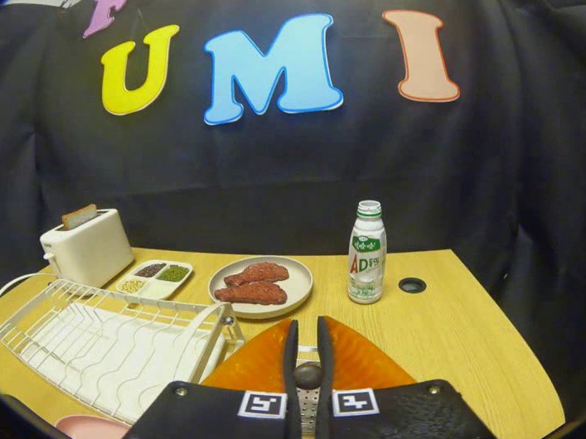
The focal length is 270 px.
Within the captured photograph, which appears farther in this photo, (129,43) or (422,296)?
(129,43)

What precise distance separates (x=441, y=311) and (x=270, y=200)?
1.502ft

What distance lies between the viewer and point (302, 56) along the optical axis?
50.8cm

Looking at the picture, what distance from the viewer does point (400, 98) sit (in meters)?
0.507

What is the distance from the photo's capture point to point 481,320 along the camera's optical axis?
0.331m

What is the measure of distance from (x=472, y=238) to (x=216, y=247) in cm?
68.3

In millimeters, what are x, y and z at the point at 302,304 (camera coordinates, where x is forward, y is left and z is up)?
(461, -15, -173)

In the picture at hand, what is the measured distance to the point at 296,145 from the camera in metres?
0.585

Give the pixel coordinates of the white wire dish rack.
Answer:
(103,343)

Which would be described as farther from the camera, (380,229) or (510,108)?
(510,108)

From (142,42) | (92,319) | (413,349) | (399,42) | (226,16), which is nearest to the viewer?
(413,349)

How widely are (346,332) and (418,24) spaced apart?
0.724 meters

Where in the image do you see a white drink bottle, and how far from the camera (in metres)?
(366, 253), 0.400 metres

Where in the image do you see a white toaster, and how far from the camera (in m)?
[86, 245], 0.470 m

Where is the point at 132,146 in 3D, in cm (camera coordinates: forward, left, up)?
(65.2, 46.3, 23.4)

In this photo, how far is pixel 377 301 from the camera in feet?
1.465

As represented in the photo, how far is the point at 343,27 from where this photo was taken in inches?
18.34

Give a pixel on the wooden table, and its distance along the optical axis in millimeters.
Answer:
(477, 343), 286 millimeters

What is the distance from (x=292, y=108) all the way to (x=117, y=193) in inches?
23.30

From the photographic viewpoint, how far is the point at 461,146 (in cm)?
52.4

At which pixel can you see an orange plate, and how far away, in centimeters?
[364, 360], 9.5 centimeters

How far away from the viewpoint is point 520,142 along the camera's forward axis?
0.484 meters
